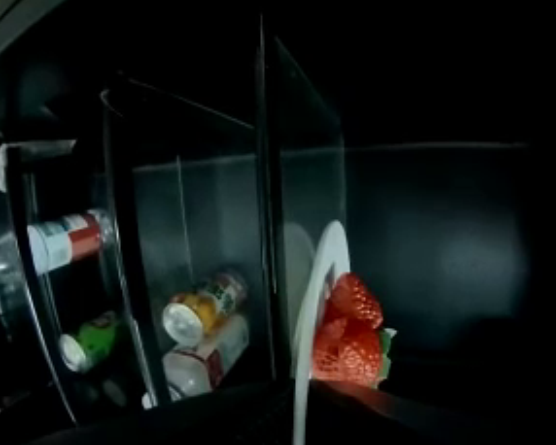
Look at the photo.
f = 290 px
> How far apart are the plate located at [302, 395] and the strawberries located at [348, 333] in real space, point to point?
About 4.0 centimeters, straight-line.
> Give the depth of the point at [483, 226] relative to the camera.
29.4 centimeters, roughly.
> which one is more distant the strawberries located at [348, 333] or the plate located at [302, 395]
The strawberries is deeper.
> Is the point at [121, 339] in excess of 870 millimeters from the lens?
no
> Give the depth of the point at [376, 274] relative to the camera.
33.1 centimeters from the camera.
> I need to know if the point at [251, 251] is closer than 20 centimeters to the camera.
no
